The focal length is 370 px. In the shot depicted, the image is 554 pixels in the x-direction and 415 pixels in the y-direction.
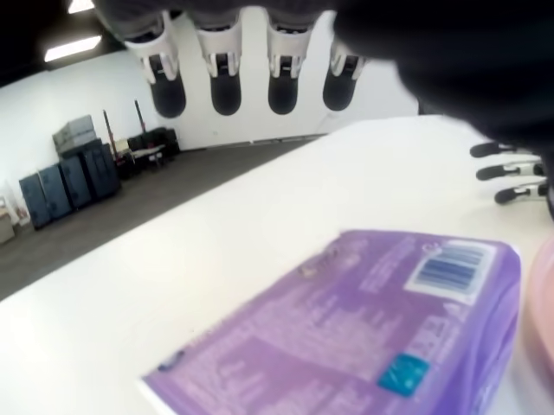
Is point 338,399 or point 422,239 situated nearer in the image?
point 338,399

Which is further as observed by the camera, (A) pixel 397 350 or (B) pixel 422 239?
(B) pixel 422 239

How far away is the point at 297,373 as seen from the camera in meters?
0.089

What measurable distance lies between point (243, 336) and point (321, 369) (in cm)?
3.2

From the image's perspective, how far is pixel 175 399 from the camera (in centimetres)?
9.0

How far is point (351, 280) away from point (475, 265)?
0.147 feet

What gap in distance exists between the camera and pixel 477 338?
0.082 m

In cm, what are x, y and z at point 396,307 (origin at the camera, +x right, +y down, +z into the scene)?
(3.7, 3.0, 10.2)

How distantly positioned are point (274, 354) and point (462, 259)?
0.071 metres

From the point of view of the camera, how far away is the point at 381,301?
0.108 metres

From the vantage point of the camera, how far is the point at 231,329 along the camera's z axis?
117 millimetres

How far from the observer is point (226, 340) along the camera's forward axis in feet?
0.368

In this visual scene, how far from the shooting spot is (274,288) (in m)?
0.136

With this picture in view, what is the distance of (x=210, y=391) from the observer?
0.091m

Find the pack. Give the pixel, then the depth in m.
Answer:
(363,320), 0.102 m

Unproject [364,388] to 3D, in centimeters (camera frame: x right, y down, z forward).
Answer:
(2.2, 4.3, 7.7)
